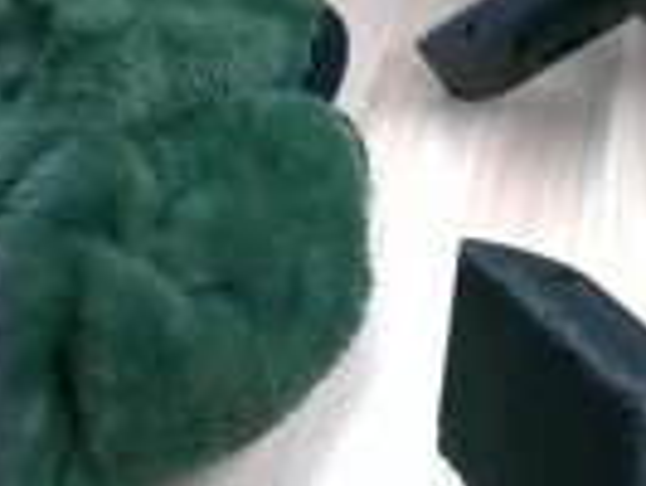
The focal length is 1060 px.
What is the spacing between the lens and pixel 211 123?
0.585ft

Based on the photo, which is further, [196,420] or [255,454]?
[255,454]

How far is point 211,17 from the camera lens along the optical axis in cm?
19.6

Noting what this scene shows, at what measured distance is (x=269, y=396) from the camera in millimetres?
161

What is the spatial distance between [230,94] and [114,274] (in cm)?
5.4

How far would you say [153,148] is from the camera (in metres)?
0.176

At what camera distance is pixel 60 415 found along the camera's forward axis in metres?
0.145

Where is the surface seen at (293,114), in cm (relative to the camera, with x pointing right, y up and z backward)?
(-0.6, 2.2, -18.0)

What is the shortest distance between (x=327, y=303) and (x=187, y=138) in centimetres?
3.6

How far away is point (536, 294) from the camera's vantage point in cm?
9.4

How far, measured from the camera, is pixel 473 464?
103 mm

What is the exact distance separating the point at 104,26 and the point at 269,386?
7.1cm

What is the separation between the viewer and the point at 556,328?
89 millimetres

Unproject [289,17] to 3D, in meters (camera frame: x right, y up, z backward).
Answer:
(-0.007, 0.043, -0.205)

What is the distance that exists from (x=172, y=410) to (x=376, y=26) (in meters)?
0.143

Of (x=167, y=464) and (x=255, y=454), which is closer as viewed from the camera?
(x=167, y=464)

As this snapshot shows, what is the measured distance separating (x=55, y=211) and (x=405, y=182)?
10.4cm

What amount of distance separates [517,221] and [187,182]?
9.1 centimetres

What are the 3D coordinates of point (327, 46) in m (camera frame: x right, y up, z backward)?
(0.000, 0.039, -0.216)

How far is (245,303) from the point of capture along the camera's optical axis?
0.525 feet
